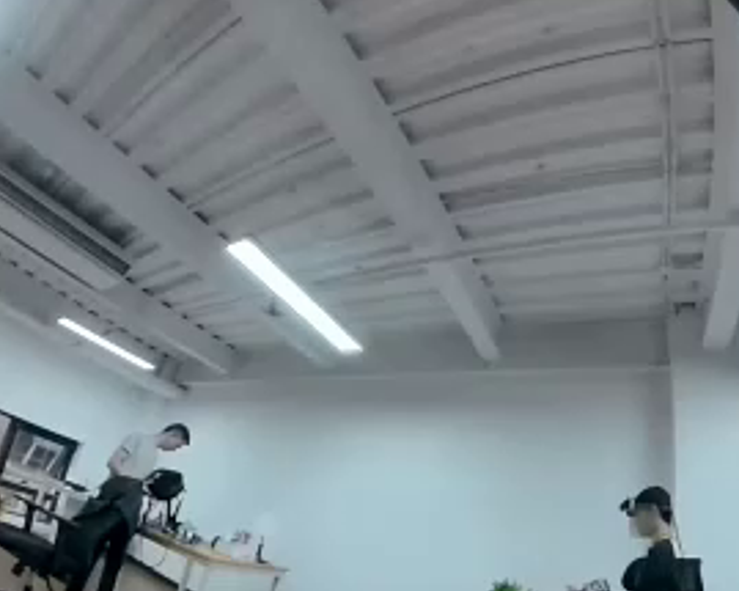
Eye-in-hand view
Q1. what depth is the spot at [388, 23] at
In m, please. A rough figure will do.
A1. About 1.68 m from the camera.

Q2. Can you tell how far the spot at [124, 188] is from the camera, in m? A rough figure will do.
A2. 2.57 m.

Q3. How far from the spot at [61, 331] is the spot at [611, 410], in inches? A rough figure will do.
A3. Close to 224 in.

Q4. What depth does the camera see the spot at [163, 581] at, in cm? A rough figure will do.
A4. That's 376 cm.

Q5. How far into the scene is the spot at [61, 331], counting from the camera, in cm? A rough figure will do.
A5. Somewhere near 436 cm.

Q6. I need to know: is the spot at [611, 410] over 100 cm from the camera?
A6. yep

